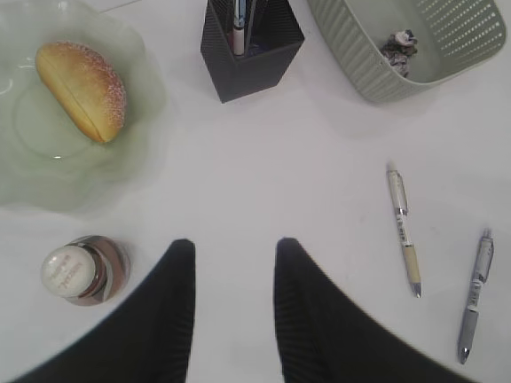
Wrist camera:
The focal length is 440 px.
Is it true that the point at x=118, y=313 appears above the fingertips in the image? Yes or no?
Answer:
No.
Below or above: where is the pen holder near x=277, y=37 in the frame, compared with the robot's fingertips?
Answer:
Above.
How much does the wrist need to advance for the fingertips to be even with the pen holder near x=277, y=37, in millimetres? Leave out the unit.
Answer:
374
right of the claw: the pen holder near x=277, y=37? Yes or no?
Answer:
Yes.
